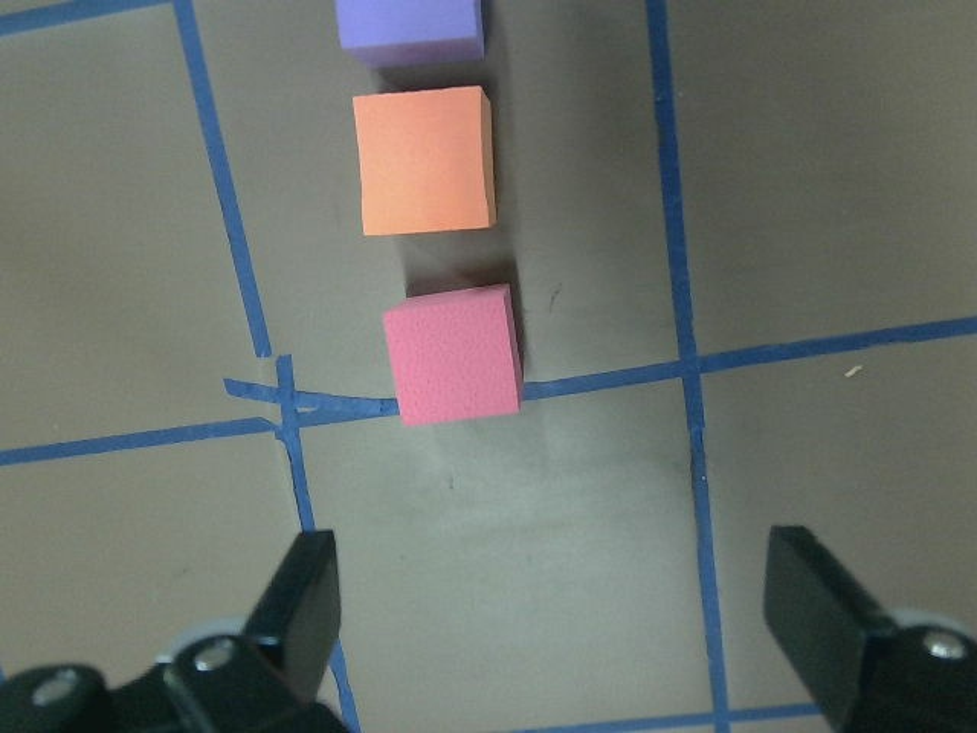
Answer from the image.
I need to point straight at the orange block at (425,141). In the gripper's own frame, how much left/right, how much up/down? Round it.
0.05 meters left / 0.10 meters up

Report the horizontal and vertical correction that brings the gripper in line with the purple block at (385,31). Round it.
0.07 meters left / 0.15 meters up

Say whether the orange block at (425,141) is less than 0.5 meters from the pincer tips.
yes

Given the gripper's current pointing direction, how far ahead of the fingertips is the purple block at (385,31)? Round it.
around 0.18 meters

